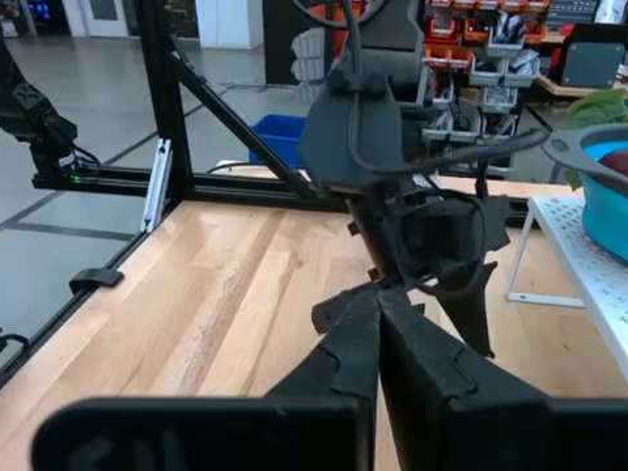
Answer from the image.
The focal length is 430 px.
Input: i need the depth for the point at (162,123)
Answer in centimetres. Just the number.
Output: 67.3
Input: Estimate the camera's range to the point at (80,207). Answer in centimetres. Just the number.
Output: 256.1
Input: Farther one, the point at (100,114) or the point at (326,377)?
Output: point at (100,114)
